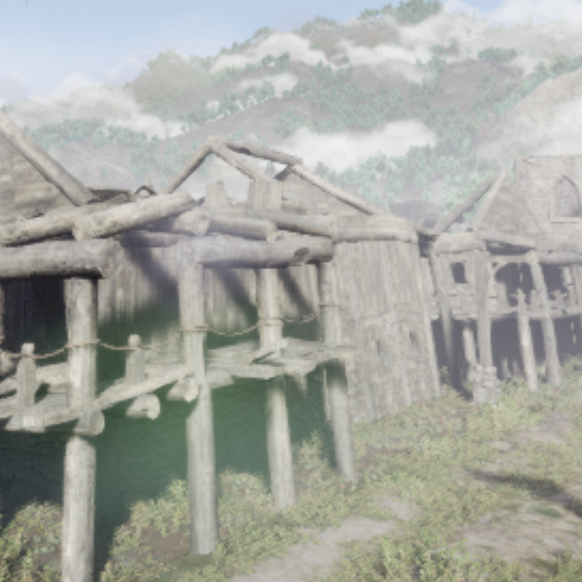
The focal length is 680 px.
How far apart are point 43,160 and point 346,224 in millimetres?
10009

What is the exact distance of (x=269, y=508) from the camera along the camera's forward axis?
13.9 meters

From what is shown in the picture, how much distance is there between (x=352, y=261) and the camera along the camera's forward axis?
21055 millimetres

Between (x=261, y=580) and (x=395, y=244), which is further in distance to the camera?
(x=395, y=244)

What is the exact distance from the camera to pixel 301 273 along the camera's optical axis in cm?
1892

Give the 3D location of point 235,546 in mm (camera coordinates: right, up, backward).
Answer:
(-972, -3851, -11878)

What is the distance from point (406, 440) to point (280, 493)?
6088 millimetres

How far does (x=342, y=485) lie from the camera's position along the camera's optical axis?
601 inches

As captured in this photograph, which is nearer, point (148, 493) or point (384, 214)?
point (148, 493)

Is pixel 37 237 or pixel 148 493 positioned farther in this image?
pixel 148 493

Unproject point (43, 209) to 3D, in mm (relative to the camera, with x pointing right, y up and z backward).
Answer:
(-5019, 1628, -13303)

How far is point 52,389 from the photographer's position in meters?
11.8

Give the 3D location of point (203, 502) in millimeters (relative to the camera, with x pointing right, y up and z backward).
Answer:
(-1465, -3188, -11700)

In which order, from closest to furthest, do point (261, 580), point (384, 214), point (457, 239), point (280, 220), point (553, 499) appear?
point (261, 580) → point (553, 499) → point (280, 220) → point (384, 214) → point (457, 239)

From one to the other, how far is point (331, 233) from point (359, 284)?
5.92 metres

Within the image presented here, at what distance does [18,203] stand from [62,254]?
531 cm

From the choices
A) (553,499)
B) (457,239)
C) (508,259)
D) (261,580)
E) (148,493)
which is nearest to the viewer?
(261,580)

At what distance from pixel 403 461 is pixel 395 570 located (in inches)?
240

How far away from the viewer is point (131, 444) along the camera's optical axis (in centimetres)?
1338

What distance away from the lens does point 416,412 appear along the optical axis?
2228 cm

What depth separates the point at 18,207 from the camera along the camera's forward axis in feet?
48.1

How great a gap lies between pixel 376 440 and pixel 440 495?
488 cm

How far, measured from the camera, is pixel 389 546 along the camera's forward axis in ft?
36.8
